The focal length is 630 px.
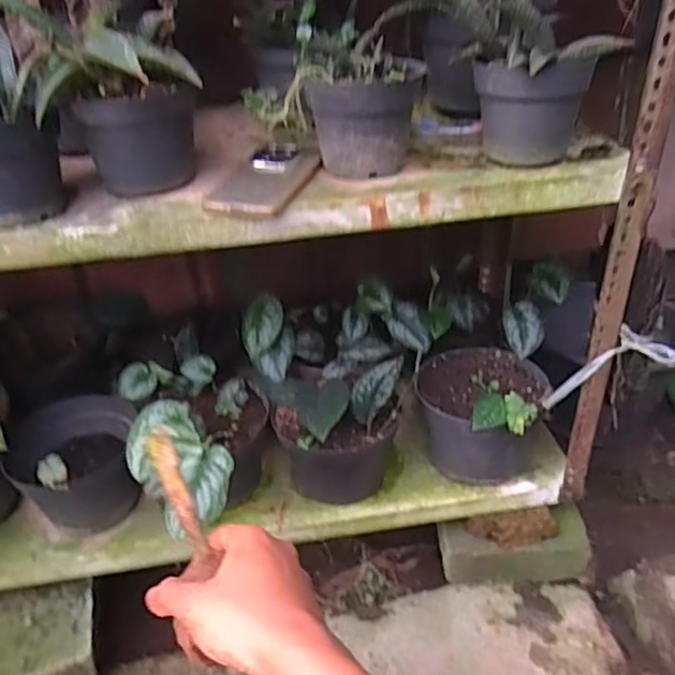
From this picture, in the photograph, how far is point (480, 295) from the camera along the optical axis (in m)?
1.005

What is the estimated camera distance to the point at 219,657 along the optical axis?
0.366 meters

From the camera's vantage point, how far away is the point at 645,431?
1.134 m

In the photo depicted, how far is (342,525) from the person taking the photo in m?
0.849

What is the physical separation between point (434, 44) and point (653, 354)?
1.438 ft

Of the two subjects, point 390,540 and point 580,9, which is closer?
point 580,9

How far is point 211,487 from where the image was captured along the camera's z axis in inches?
25.55

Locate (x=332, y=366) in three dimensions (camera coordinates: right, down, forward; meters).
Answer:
(-0.008, 0.043, 0.932)

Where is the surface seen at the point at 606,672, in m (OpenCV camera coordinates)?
(0.348, 0.432, 0.814)

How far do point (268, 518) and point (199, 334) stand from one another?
322mm

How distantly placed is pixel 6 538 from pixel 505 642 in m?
0.692

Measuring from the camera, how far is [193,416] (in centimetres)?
81.3

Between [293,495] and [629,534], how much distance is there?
652mm

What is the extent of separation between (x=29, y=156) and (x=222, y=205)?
0.176m

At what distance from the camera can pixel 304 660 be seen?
0.335 m

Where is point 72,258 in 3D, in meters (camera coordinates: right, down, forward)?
(-0.251, -0.075, 0.596)

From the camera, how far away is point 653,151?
61.8 cm

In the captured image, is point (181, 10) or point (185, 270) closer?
point (181, 10)

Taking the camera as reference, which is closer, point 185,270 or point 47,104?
point 47,104

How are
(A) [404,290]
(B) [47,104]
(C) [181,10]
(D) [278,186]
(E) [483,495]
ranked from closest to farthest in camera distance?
(B) [47,104], (D) [278,186], (C) [181,10], (E) [483,495], (A) [404,290]

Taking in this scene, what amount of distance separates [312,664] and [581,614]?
0.692 meters

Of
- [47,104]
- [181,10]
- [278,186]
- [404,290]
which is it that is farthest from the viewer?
[404,290]

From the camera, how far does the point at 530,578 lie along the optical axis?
2.996 ft
